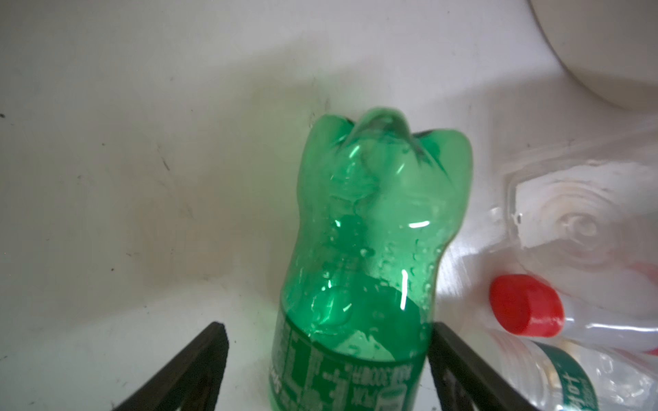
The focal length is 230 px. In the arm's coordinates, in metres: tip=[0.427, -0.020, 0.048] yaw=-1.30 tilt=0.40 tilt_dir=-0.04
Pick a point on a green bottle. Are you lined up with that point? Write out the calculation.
Green bottle: at (350, 297)
Where the gripper would land: (326, 338)
Error right in the picture ≈ 0.005 m
Error up in the picture ≈ 0.027 m
Picture right, in the arm's axes = (cos(yaw), sin(yaw)) = (cos(-1.30), sin(-1.30)) = (0.267, -0.964)
Picture up, in the arm's axes = (-sin(yaw), cos(yaw)) = (0.964, 0.267)
Move = error right × picture right + error up × picture up = 0.005 × (0.267, -0.964) + 0.027 × (0.964, 0.267) = (0.027, 0.002) m
Target = tip + move = (0.427, -0.020) + (0.027, 0.002) = (0.454, -0.018) m
Distance to move = √(0.027² + 0.002²) = 0.027 m
Lined up (within 0.02 m)? 0.027 ≥ 0.02, so no
